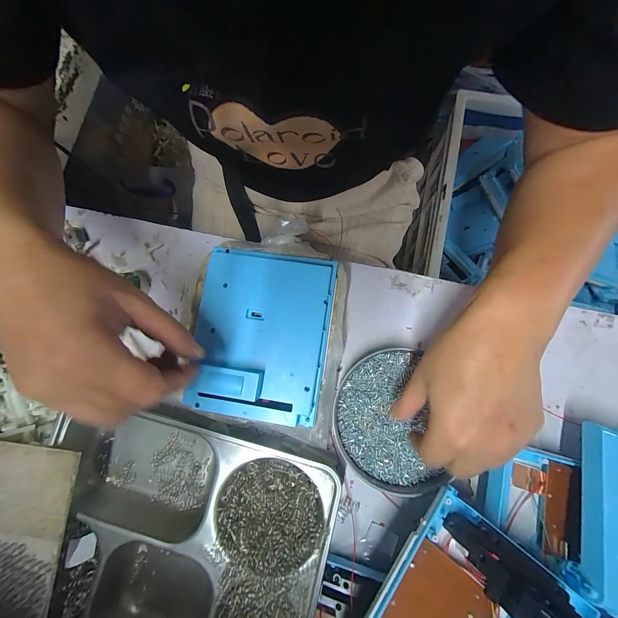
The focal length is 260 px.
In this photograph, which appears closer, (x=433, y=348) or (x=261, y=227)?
(x=433, y=348)

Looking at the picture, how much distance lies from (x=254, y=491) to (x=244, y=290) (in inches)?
7.40

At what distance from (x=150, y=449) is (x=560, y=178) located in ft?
1.503

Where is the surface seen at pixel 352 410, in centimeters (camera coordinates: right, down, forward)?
(4.5, 10.7, 27.9)

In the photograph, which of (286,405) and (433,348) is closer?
(433,348)

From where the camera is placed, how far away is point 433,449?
7.52 inches

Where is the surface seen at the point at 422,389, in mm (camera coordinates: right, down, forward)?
(89, 64, 208)

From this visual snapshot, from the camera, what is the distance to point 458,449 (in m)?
0.178

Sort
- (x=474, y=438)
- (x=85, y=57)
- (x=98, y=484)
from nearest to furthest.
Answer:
(x=474, y=438), (x=98, y=484), (x=85, y=57)

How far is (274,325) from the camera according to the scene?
0.250 meters

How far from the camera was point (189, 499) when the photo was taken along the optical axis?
0.898 feet

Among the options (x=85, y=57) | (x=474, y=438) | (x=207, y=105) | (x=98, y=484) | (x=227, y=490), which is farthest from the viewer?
(x=85, y=57)

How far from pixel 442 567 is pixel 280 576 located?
0.134 meters

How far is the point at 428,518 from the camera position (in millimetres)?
211

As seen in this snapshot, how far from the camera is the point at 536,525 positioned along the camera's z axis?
239 mm

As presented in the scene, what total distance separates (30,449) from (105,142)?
783 mm

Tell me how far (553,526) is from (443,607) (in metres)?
0.122

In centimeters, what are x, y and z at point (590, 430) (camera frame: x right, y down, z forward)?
(25.0, 10.8, 23.6)

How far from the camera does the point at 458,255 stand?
596mm

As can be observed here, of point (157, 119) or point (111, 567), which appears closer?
point (111, 567)

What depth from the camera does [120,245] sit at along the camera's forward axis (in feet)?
1.105

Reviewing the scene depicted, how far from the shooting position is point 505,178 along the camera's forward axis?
0.586 m

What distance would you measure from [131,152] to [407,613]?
1.063m
